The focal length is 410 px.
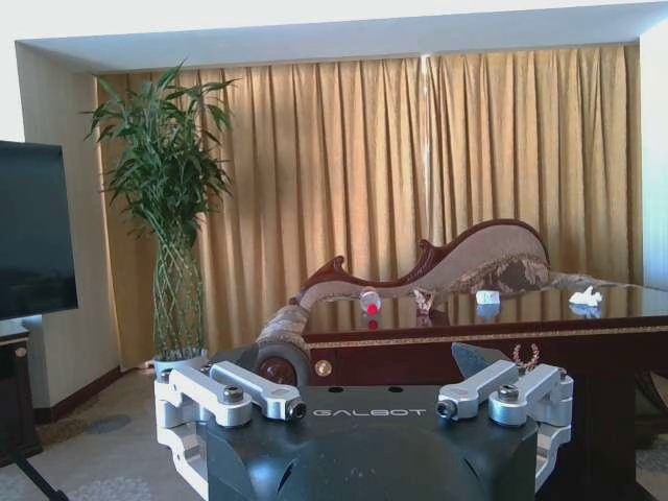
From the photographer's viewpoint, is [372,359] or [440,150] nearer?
[372,359]

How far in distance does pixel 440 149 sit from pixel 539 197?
0.868 m

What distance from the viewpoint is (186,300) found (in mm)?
2664

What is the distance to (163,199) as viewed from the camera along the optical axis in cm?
243.1

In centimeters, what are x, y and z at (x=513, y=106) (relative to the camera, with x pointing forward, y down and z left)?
(319.4, -115.8, -138.3)

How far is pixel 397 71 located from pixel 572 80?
136.9cm

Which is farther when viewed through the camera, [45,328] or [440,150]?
[440,150]

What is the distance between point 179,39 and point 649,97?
3.053m

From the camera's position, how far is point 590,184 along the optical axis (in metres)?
3.227

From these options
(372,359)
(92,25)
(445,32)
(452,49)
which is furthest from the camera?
(452,49)

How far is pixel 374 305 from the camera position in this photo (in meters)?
1.230

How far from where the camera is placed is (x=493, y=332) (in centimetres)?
108.5

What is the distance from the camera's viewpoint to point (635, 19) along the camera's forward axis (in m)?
2.557

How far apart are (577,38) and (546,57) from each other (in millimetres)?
325

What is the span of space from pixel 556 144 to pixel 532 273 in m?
1.389

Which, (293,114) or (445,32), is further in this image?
(293,114)

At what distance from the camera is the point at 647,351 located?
1085 mm

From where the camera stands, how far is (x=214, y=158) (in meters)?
3.170

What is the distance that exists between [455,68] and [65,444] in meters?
3.593

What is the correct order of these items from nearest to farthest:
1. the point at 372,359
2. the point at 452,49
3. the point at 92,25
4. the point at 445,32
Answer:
the point at 372,359
the point at 92,25
the point at 445,32
the point at 452,49

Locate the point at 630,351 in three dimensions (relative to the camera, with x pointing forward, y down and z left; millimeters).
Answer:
(1085, 255, -785)

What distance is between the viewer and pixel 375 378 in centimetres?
110.5

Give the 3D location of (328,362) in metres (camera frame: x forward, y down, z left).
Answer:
(1.103, 0.288, 0.020)
